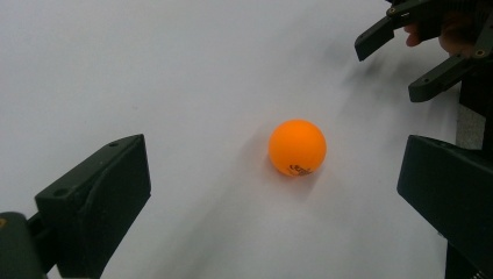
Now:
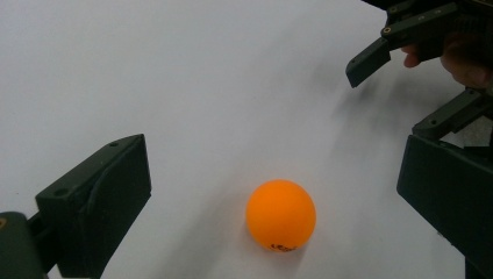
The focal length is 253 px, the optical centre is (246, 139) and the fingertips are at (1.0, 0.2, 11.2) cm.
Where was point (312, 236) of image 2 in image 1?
[323, 164]
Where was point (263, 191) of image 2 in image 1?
[284, 126]
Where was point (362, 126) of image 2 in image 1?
[368, 94]
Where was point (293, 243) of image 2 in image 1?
[308, 165]
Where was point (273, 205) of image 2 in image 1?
[292, 134]
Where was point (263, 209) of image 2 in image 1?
[284, 138]
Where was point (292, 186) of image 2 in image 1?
[307, 123]
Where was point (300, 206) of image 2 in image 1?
[314, 136]
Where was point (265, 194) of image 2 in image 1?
[286, 128]
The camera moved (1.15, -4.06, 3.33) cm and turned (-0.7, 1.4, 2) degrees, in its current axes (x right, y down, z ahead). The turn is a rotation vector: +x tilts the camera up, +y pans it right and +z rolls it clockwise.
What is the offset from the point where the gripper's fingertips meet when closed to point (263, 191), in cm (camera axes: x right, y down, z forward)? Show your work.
In image 1: (284, 126)
Lens distortion: small
With the camera's turn undone = (284, 126) rotated by (0.7, -1.4, -2) degrees = (277, 122)
Disparity in y = 122 - 191 = -69 px
Pixels from centre = 122 - 139 = -17 px
Depth = (focal length * move down - pixels from centre * move ahead) / disparity = (253 * (-4.06) - (-17) * 3.33) / (-69) = (-1027.18 - (-56.61)) / (-69) = -970.57 / (-69) = 14.1 cm
Right of the camera = (x - centre x) * depth / focal length = (263 - 246) * 14.1 / 253 = 0.9 cm
Down from the camera = (y - centre y) * depth / focal length = (191 - 139) * 14.1 / 253 = 2.9 cm
Offset = (right, down, depth) - fingertips = (0.9, 2.9, 14.1) - (1.0, 0.2, 11.2) = (-0.1, 2.7, 2.9) cm
Between the fingers? no
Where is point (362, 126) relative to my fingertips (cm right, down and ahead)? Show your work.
In image 1: (368, 94)
Lens distortion: small
With the camera's turn undone = (368, 94) rotated by (0.7, -1.4, -2) degrees = (359, 87)
Disparity in y = 87 - 126 = -39 px
Pixels from centre = 87 - 139 = -52 px
Depth = (focal length * move down - pixels from centre * move ahead) / disparity = (253 * (-4.06) - (-52) * 3.33) / (-39) = (-1027.18 - (-173.16)) / (-39) = -854.02 / (-39) = 21.9 cm
Right of the camera = (x - centre x) * depth / focal length = (362 - 246) * 21.9 / 253 = 10.0 cm
Down from the camera = (y - centre y) * depth / focal length = (126 - 139) * 21.9 / 253 = -1.1 cm
Offset = (right, down, depth) - fingertips = (10.0, -1.1, 21.9) - (1.0, 0.2, 11.2) = (9.0, -1.3, 10.7) cm
Between the fingers? no
